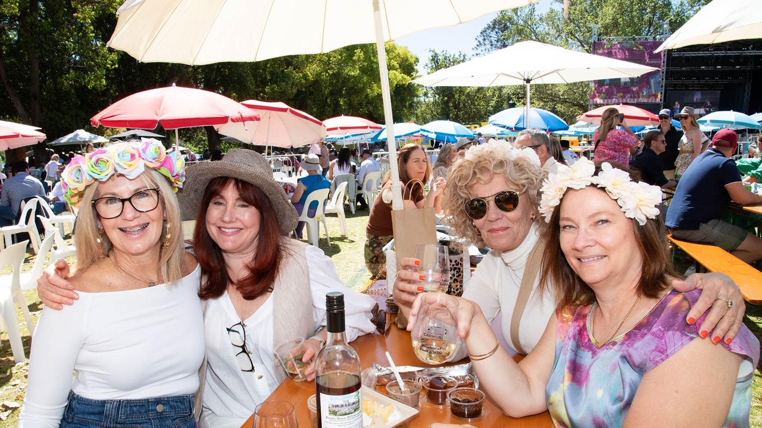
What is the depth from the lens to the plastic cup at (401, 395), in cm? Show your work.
Opposite edges: (385, 388), (421, 388)
Real span across the view ≈ 12.9 cm
Span in the image = 421 - 385 = 36 px
Focal length ≈ 480 px
Depth = focal length · real span / span in the image = 480 · 12.9 / 36 = 172.0 cm
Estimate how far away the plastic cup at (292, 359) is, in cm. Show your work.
Opposite edges: (296, 337), (296, 381)
Real span across the view ≈ 17.6 cm
Span in the image = 381 - 337 = 44 px
Depth = focal length · real span / span in the image = 480 · 17.6 / 44 = 192.0 cm
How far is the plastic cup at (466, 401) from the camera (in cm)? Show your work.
Opposite edges: (448, 398), (485, 398)
Real span across the view ≈ 12.8 cm
Span in the image = 485 - 448 = 37 px
Depth = focal length · real span / span in the image = 480 · 12.8 / 37 = 166.1 cm
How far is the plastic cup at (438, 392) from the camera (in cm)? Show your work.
Opposite edges: (423, 385), (458, 385)
Real span across the view ≈ 12.8 cm
Span in the image = 458 - 423 = 35 px
Depth = focal length · real span / span in the image = 480 · 12.8 / 35 = 175.5 cm
